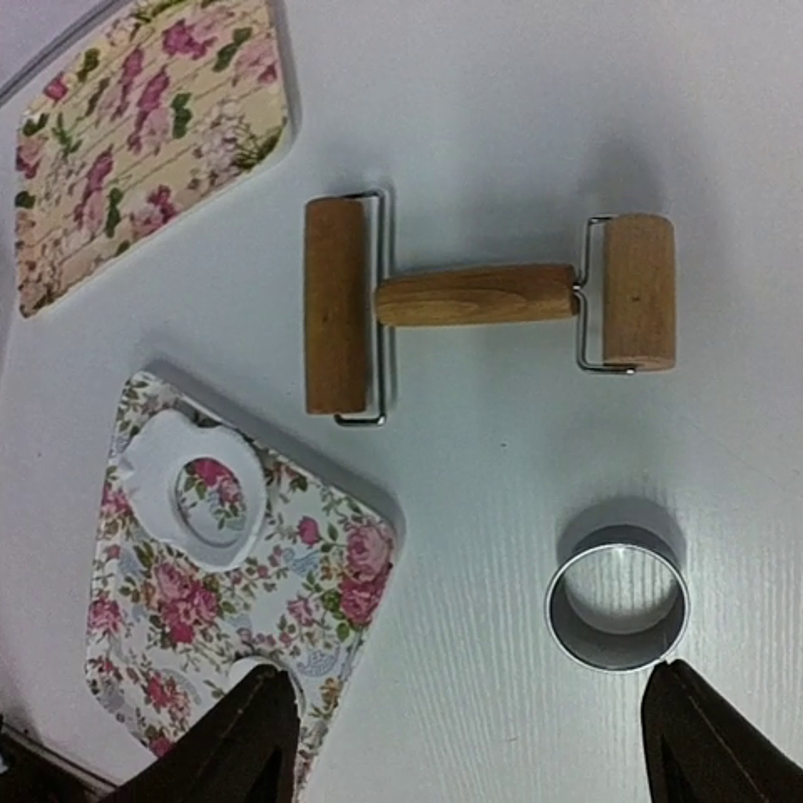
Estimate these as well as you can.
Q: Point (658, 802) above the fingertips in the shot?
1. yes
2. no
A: 2
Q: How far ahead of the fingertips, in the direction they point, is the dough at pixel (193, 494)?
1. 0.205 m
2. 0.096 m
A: 1
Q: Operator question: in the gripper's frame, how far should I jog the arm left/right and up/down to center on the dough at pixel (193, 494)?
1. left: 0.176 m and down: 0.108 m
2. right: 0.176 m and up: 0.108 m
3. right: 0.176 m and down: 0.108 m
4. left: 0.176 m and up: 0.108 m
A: 1
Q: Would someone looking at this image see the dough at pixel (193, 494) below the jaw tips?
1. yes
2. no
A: 2
